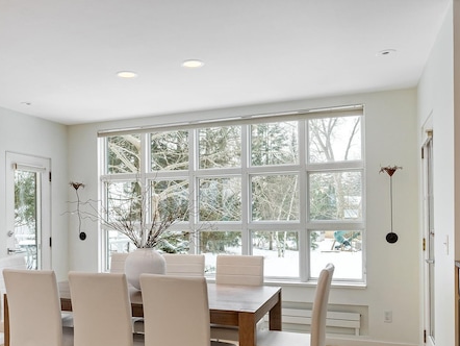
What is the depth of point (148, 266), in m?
3.326
